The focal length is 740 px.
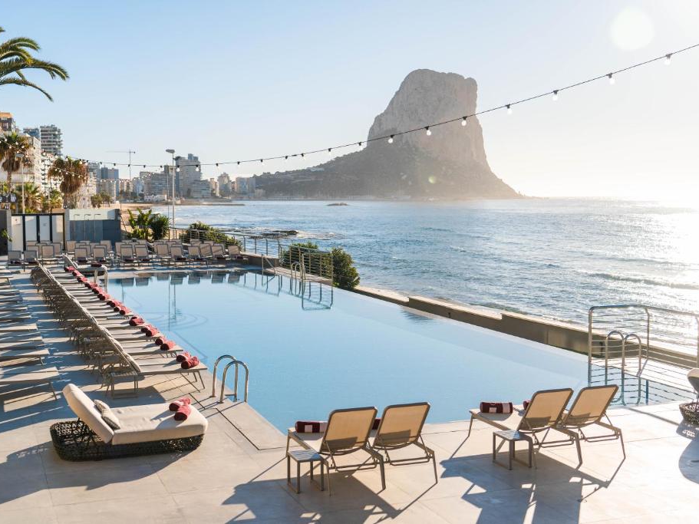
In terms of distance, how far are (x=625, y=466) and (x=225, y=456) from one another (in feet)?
11.4

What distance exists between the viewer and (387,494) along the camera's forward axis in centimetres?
571

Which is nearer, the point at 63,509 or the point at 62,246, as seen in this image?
the point at 63,509

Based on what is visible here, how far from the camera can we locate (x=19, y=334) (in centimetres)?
1048

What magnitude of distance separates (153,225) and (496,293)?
909 inches

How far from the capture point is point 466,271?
58711 mm

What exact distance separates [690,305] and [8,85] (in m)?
39.0

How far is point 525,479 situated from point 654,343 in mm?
6427

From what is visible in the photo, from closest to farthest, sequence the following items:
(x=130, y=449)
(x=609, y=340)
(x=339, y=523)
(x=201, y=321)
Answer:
1. (x=339, y=523)
2. (x=130, y=449)
3. (x=609, y=340)
4. (x=201, y=321)

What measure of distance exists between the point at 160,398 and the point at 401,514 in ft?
13.8

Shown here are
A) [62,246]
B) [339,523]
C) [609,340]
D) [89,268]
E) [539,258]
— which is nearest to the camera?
[339,523]

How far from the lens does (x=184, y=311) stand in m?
16.1

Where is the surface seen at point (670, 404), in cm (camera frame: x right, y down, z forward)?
(365, 162, 842)

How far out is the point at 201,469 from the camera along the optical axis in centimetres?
622

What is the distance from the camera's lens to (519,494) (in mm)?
5730

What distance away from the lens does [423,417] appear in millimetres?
5990

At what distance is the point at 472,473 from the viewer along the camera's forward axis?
20.3 ft

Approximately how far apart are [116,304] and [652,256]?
65919mm

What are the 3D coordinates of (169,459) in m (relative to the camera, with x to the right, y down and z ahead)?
(-1.56, 1.71, 6.44)

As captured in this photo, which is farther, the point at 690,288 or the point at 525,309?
the point at 690,288

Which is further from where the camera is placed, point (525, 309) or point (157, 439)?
point (525, 309)

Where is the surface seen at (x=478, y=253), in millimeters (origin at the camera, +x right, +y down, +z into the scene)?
(12620, -825, 72595)

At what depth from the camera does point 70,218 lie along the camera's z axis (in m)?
29.8
